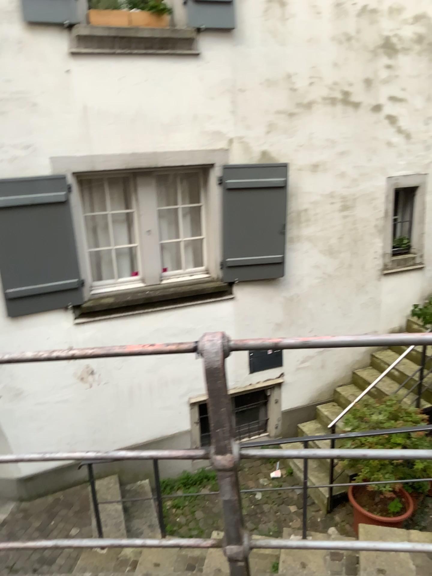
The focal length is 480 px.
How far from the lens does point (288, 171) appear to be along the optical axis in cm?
498

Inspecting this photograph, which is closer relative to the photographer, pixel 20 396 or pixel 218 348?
pixel 218 348

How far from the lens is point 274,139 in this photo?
191 inches

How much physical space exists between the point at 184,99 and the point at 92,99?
0.84 metres

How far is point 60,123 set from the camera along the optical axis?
13.3 ft

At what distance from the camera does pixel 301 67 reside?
15.7 ft

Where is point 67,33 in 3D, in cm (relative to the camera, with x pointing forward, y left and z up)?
(391, 122, 207)

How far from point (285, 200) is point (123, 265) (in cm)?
181

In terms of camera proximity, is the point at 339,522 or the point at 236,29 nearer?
the point at 339,522

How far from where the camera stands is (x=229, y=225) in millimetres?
4840

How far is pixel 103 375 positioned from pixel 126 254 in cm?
123

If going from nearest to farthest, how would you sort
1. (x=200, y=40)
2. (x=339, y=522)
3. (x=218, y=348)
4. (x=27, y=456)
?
(x=218, y=348)
(x=27, y=456)
(x=339, y=522)
(x=200, y=40)

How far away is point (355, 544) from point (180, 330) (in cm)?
358

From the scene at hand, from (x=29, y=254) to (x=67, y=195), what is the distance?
24.1 inches

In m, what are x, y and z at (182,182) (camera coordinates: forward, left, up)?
(4.85, 0.35, 1.06)

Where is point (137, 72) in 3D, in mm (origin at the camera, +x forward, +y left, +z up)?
(4203, 701, 1887)

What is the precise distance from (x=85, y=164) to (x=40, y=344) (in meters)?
1.67

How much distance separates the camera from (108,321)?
4672mm

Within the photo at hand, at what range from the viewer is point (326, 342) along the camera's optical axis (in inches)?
46.3

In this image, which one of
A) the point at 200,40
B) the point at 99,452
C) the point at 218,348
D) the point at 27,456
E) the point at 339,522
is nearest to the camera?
the point at 218,348

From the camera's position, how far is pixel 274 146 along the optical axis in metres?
4.86

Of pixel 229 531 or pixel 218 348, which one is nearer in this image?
pixel 218 348

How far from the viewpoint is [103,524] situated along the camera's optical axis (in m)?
4.30
